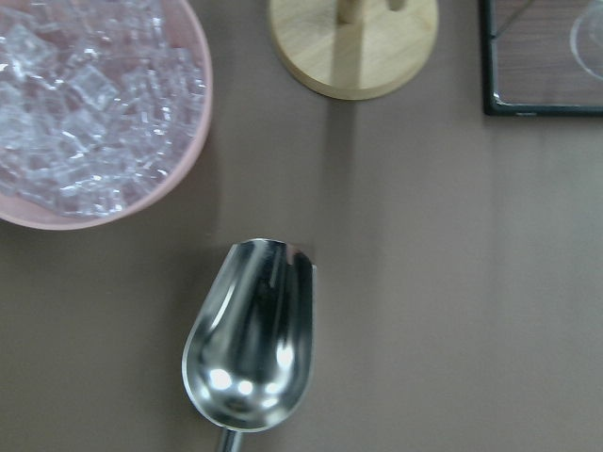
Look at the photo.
<question>What depth would a depth sensor at the camera report for the spot at (x=543, y=40)?</question>
<answer>About 0.387 metres</answer>
<question>Can you tell how far the spot at (x=54, y=252) is from the camera?</question>
<answer>About 0.396 metres</answer>
<question>Let me know the depth of the spot at (x=523, y=223).</question>
<answer>About 0.375 metres</answer>
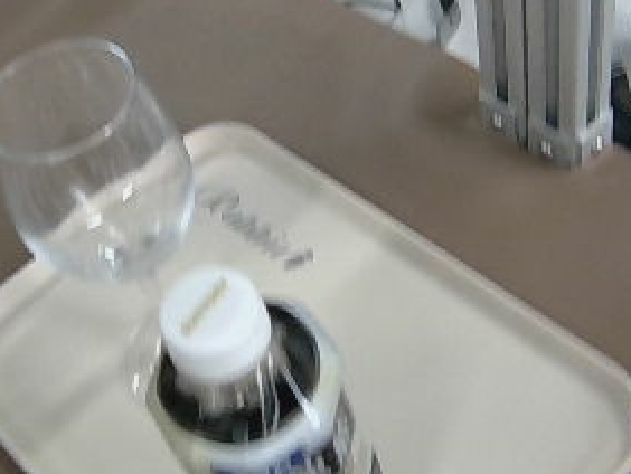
<question>What depth would a depth sensor at the camera report for the spot at (x=560, y=50)?</question>
<answer>About 0.471 metres</answer>
<question>Can you tell how far the spot at (x=202, y=264) is from the camera?</question>
<answer>About 0.599 metres</answer>
<question>Let me know the depth of the spot at (x=180, y=103).</question>
<answer>About 0.694 metres</answer>
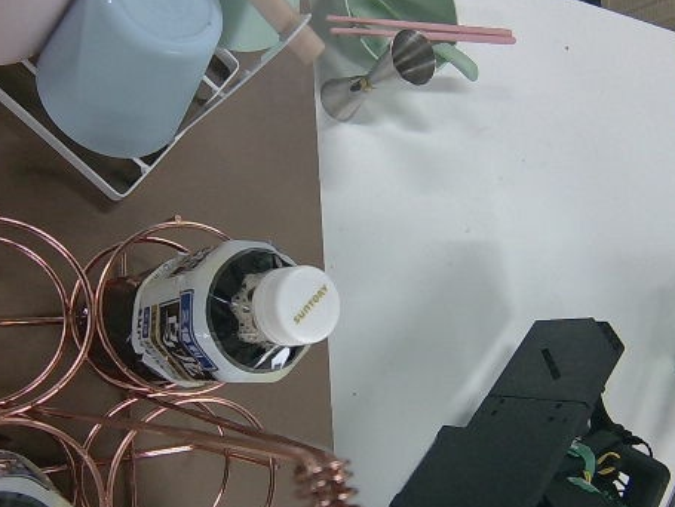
<question>What depth would a depth sensor at the camera report for the spot at (x=9, y=33)?</question>
<answer>About 0.317 metres</answer>
<question>Can you tell how far the spot at (x=63, y=166) is from the camera?</question>
<answer>About 0.431 metres</answer>
<question>Let me know the depth of the spot at (x=585, y=372).</question>
<answer>About 0.617 metres</answer>
